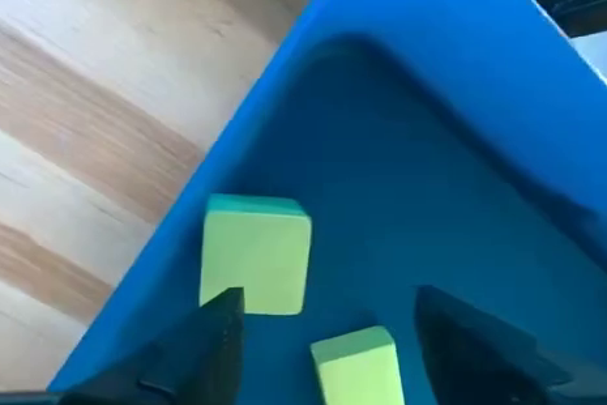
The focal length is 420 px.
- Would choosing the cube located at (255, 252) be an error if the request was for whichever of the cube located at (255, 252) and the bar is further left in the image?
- No
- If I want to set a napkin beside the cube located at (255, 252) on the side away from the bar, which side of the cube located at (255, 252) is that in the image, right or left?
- Left
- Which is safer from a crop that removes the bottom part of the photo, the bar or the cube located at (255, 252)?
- The cube
